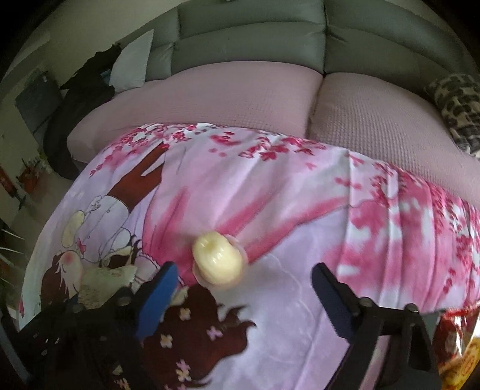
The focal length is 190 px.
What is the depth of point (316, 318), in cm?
11.1
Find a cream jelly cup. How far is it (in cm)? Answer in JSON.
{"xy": [218, 260], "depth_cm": 12.1}
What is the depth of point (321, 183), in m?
0.174
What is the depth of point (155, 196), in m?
0.190
